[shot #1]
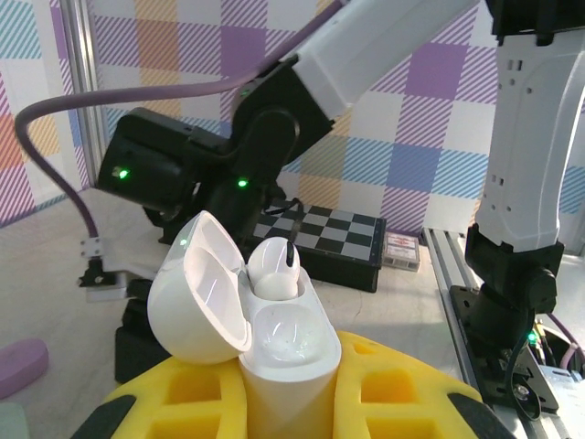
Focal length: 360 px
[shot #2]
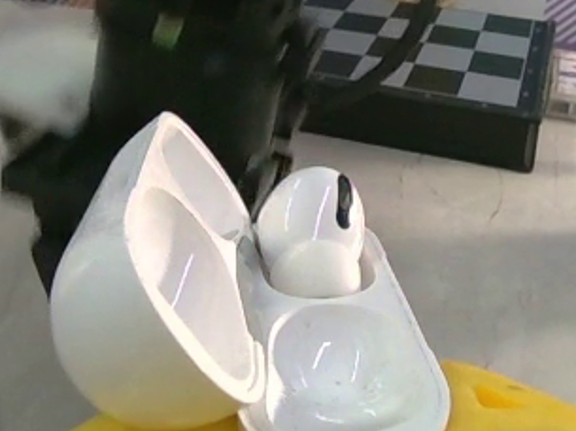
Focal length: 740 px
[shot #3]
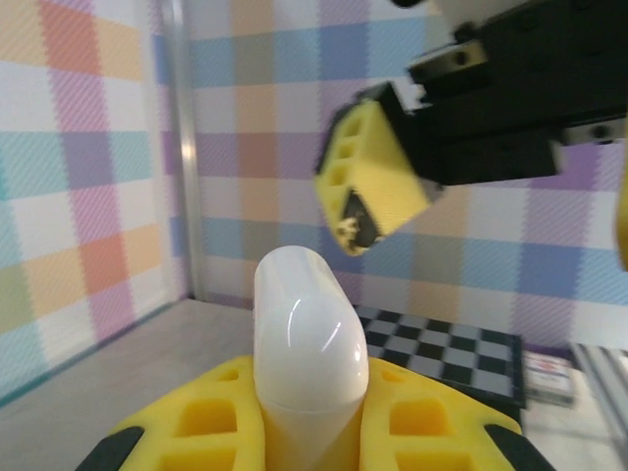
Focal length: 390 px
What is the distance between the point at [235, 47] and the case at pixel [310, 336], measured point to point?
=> about 30.6 inches
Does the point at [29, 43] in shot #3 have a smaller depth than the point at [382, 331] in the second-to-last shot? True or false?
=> false
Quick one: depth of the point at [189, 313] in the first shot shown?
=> about 2.4 inches
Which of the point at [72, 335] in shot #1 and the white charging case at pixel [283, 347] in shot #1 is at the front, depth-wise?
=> the white charging case at pixel [283, 347] in shot #1
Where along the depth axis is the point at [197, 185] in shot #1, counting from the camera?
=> about 11.3 inches
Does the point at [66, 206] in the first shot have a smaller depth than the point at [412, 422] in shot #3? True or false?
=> false
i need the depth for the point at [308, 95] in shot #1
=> about 9.7 inches
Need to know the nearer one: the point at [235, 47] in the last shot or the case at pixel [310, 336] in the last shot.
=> the case at pixel [310, 336] in the last shot
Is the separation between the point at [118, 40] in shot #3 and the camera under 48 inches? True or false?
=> true
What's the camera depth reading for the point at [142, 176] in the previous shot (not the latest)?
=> about 3.1 inches
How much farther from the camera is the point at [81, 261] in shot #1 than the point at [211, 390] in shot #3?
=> 17.9 inches
